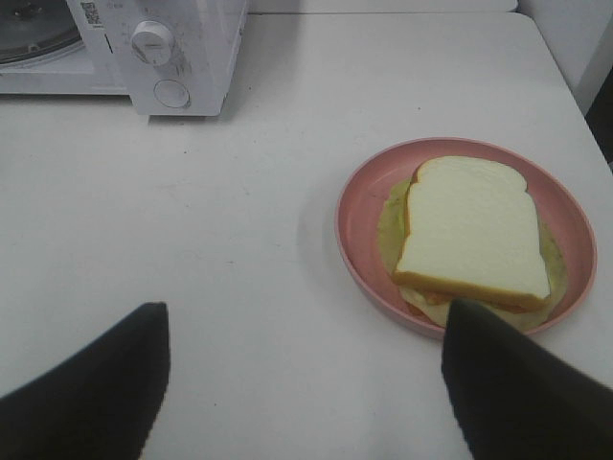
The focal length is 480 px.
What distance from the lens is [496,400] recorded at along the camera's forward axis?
0.094 meters

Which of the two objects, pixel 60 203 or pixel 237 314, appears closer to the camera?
pixel 237 314

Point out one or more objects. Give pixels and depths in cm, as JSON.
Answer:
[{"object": "plate", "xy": [359, 225], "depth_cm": 43.2}, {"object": "sandwich", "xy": [471, 241], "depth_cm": 36.3}]

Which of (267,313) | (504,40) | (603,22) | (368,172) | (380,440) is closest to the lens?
(380,440)

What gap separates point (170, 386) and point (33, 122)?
367mm

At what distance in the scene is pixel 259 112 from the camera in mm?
550

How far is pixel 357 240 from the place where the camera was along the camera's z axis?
1.382 feet

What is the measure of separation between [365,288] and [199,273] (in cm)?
14.5

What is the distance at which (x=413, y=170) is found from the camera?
467 millimetres

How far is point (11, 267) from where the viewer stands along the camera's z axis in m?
0.421

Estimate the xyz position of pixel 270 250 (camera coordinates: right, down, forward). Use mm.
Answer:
(-32, 35, 425)

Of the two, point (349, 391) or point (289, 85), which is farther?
point (289, 85)

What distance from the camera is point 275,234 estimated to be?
0.436 meters

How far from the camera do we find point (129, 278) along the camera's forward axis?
41.0 cm

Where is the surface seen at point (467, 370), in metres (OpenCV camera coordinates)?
(0.036, 0.035, 0.107)

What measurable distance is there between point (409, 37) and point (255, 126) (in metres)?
0.261

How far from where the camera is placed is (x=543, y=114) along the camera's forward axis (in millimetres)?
537

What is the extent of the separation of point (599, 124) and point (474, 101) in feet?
0.537
